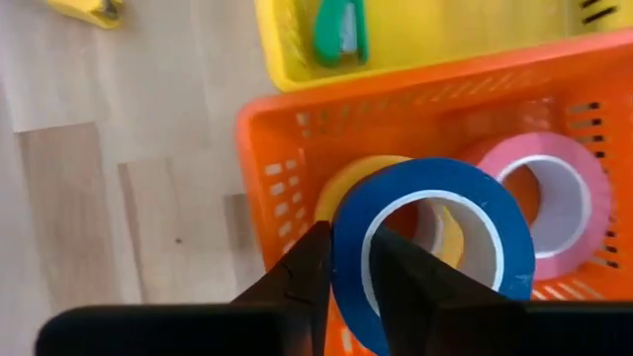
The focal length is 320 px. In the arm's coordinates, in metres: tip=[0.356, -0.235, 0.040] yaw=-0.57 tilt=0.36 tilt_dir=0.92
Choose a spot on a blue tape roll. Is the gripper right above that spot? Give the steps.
Blue tape roll: at (440, 179)
Going straight down, the gripper lands at: (354, 232)
Offset right in the picture ≈ 0.023 m
Offset up in the picture ≈ 0.017 m
Picture right, in the arm's axes = (cos(yaw), sin(yaw)) = (cos(-0.57), sin(-0.57)) = (0.842, -0.540)
Picture up, in the arm's axes = (-sin(yaw), cos(yaw)) = (0.540, 0.842)
Move = offset right · picture right + offset up · picture up = 0.023 · (0.842, -0.540) + 0.017 · (0.540, 0.842) = (0.029, 0.002) m
Target = tip + move = (0.356, -0.235) + (0.029, 0.002) = (0.385, -0.233) m
Distance to move = √(0.029² + 0.002²) = 0.029 m
Lined up (within 0.02 m)? 0.029 ≥ 0.02, so no
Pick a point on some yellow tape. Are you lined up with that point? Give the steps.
Yellow tape: at (451, 255)
Going straight down, the gripper lands at: (354, 232)
Offset right in the picture ≈ 0.034 m
Offset up in the picture ≈ -0.009 m
Picture right, in the arm's axes = (cos(yaw), sin(yaw)) = (cos(-0.57), sin(-0.57)) = (0.842, -0.540)
Picture up, in the arm's axes = (-sin(yaw), cos(yaw)) = (0.540, 0.842)
Move = offset right · picture right + offset up · picture up = 0.034 · (0.842, -0.540) + (-0.009) · (0.540, 0.842) = (0.024, -0.026) m
Target = tip + move = (0.356, -0.235) + (0.024, -0.026) = (0.380, -0.261) m
Distance to move = √(0.024² + (-0.026)²) = 0.035 m
Lined up (within 0.02 m)? 0.035 ≥ 0.02, so no
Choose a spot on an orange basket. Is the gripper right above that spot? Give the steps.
Orange basket: at (487, 109)
Going straight down, the gripper lands at: (354, 232)
Offset right in the picture ≈ 0.067 m
Offset up in the picture ≈ 0.051 m
Picture right, in the arm's axes = (cos(yaw), sin(yaw)) = (cos(-0.57), sin(-0.57)) = (0.842, -0.540)
Picture up, in the arm's axes = (-sin(yaw), cos(yaw)) = (0.540, 0.842)
Move = offset right · picture right + offset up · picture up = 0.067 · (0.842, -0.540) + 0.051 · (0.540, 0.842) = (0.084, 0.007) m
Target = tip + move = (0.356, -0.235) + (0.084, 0.007) = (0.440, -0.228) m
Distance to move = √(0.084² + 0.007²) = 0.084 m
Lined up (within 0.02 m)? 0.084 ≥ 0.02, so no
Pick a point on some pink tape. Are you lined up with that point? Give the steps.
Pink tape: at (570, 225)
Going straight down, the gripper lands at: (354, 232)
Offset right in the picture ≈ 0.092 m
Offset up in the picture ≈ -0.001 m
Picture right, in the arm's axes = (cos(yaw), sin(yaw)) = (cos(-0.57), sin(-0.57)) = (0.842, -0.540)
Picture up, in the arm's axes = (-sin(yaw), cos(yaw)) = (0.540, 0.842)
Move = offset right · picture right + offset up · picture up = 0.092 · (0.842, -0.540) + (-0.001) · (0.540, 0.842) = (0.077, -0.051) m
Target = tip + move = (0.356, -0.235) + (0.077, -0.051) = (0.433, -0.286) m
Distance to move = √(0.077² + (-0.051)²) = 0.092 m
Lined up (within 0.02 m)? 0.092 ≥ 0.02, so no
